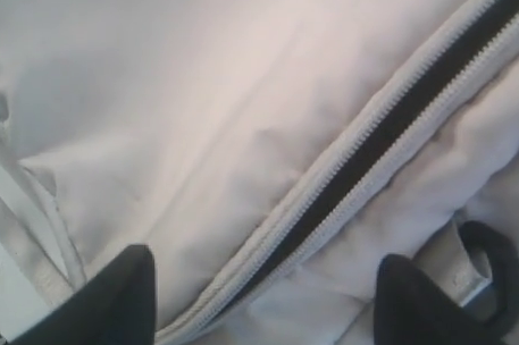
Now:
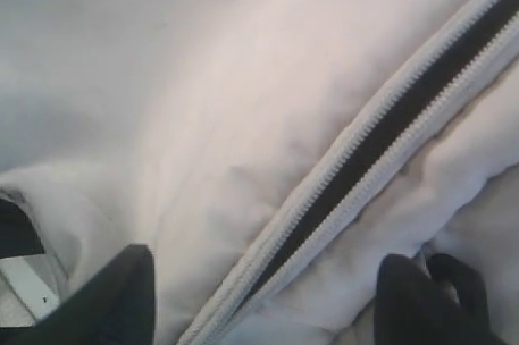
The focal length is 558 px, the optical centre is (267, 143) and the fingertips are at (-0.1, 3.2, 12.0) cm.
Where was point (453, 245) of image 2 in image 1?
[486, 212]
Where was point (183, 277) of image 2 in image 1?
[204, 236]
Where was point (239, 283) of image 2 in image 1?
[262, 244]
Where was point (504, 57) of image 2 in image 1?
out of view
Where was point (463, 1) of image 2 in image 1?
out of view
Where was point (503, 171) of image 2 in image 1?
out of view
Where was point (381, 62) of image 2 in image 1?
[417, 24]
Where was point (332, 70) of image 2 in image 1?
[362, 35]
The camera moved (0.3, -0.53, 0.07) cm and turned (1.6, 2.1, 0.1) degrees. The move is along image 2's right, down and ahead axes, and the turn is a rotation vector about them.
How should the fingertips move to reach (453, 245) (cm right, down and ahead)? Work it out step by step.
In image 1: (486, 212)
Lens distortion: small
Corrected for the turn = (486, 212) rotated by (-1.6, -2.1, -0.1) degrees = (464, 226)
Parallax in y = 226 - 245 = -19 px
Pixels from centre = 226 - 143 = 83 px
Depth = (focal length * move down - pixels from centre * move ahead) / parallax = (558 * (-0.53) - 83 * 0.07) / (-19) = (-295.74 - 5.81) / (-19) = -301.55 / (-19) = 15.9 cm
Right of the camera = (x - centre x) * depth / focal length = (453 - 267) * 15.9 / 558 = 5.3 cm
Down from the camera = (y - centre y) * depth / focal length = (245 - 143) * 15.9 / 558 = 2.9 cm
From the fingertips = (right, down, depth) - fingertips = (5.3, 2.9, 15.9) - (-0.1, 3.2, 12.0) = (5.4, -0.3, 3.9) cm
Would closing now pinch that exact spot? no
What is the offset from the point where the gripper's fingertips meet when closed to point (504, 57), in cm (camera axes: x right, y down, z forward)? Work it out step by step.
In image 1: out of view, so can't triangulate
Depth by eye ≈ 14.5 cm
Right of the camera = (x - centre x) * depth / focal length = (504 - 267) * 14.5 / 558 = 6.2 cm
Down from the camera = (y - centre y) * depth / focal length = (57 - 143) * 14.5 / 558 = -2.2 cm
From the fingertips = (right, down, depth) - fingertips = (6.2, -2.2, 14.5) - (-0.1, 3.2, 12.0) = (6.3, -5.4, 2.5) cm
Would closing now pinch that exact spot? no
